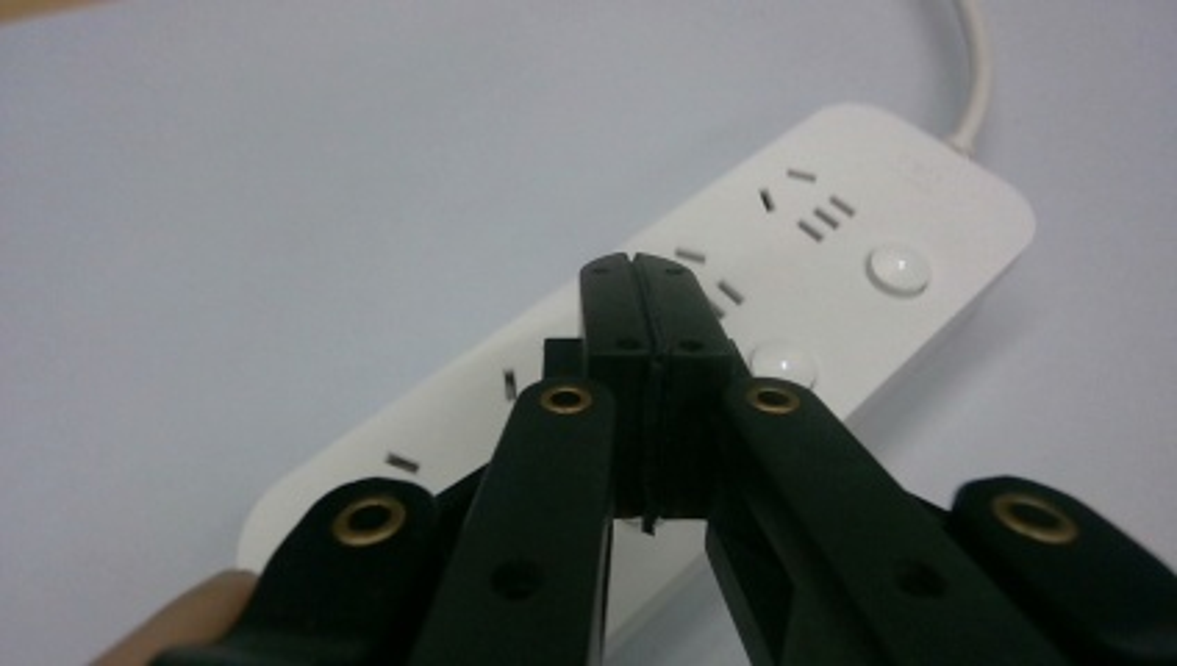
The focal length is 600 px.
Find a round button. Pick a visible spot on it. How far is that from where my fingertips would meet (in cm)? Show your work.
Where the fingertips would meet: pixel (642, 344), depth ~ 11.2 cm
Round button: pixel (898, 265), depth ~ 15.1 cm
Ahead = object depth - fingertip depth = 15.1 - 11.2 = 3.9 cm
Right of the fingertips ~ 6.8 cm
Down from the fingertips ~ -1.9 cm
Distance = sqrt(ahead**2 + right**2 + down**2) = sqrt(3.9**2 + 6.8**2 + (-1.9)**2) = 8.1 cm
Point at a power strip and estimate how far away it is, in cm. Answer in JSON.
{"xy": [850, 237], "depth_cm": 15.9}
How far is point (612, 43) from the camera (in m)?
0.255
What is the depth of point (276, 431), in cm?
16.9
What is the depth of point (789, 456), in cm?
6.7
